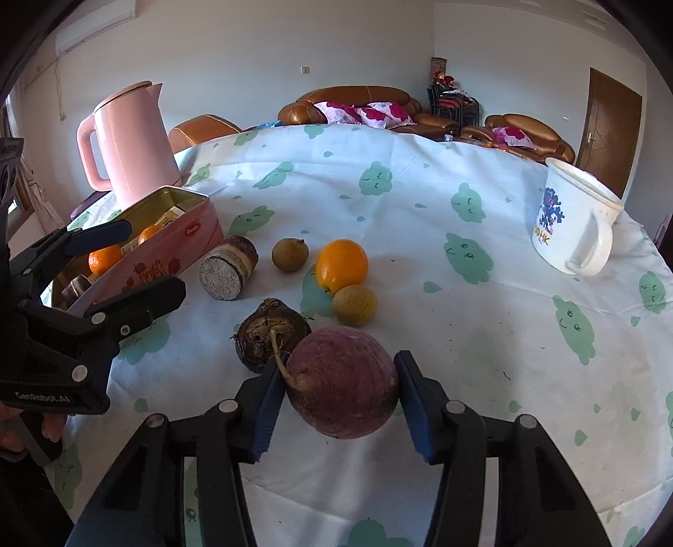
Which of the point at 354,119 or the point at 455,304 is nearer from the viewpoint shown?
the point at 455,304

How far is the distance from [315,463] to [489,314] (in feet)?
0.48

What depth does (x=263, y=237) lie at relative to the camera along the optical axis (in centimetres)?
23.4

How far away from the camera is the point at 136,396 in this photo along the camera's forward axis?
122mm

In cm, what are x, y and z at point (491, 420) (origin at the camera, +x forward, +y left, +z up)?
(6.8, -5.2, -4.4)

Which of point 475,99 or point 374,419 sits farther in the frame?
point 475,99

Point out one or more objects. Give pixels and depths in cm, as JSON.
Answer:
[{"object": "purple fruit", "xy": [343, 381], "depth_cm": 8.9}]

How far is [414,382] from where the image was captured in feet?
0.29

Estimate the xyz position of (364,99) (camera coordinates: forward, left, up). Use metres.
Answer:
(2.348, -0.277, 2.157)

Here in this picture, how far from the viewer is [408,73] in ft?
8.86

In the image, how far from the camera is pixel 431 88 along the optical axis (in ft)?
9.35

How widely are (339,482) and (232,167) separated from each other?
17.28 inches

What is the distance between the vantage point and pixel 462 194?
280 millimetres

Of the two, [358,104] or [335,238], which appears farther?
[358,104]

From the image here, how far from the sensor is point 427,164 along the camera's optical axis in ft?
0.96

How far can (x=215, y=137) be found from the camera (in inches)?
41.39

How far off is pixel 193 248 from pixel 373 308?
174 millimetres

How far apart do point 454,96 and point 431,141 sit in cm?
378.6
